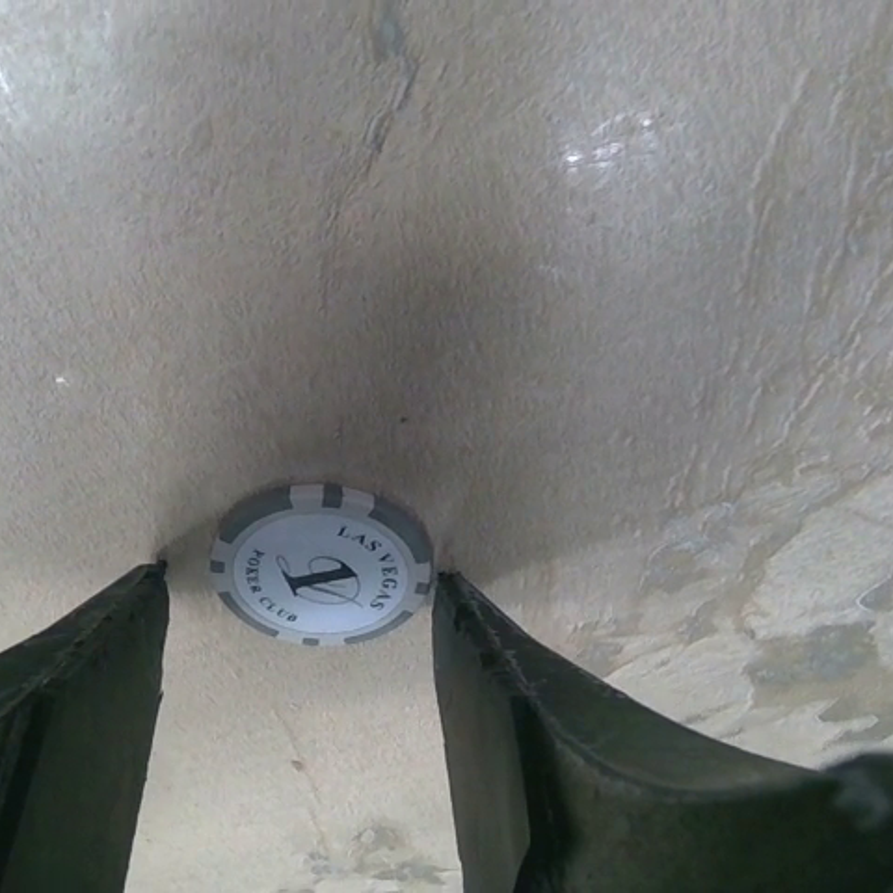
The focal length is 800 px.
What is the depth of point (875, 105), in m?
0.095
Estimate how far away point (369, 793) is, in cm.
19.8
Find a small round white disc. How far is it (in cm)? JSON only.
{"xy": [322, 572], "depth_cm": 14.1}
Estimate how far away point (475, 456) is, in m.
0.131
